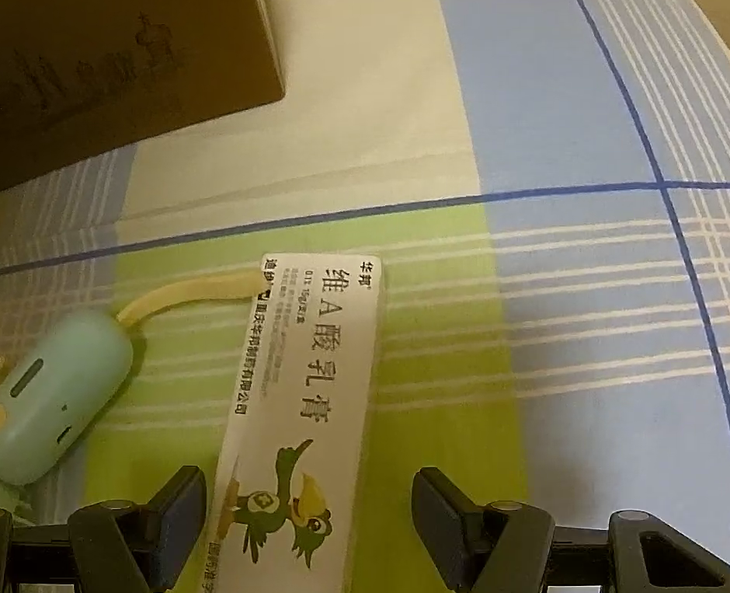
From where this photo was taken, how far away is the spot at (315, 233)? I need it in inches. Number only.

8.5

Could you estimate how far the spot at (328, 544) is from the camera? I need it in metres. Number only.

0.159

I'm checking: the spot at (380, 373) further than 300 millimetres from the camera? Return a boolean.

False

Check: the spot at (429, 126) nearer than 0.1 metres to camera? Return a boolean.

False

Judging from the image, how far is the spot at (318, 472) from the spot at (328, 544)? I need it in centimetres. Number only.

2.2

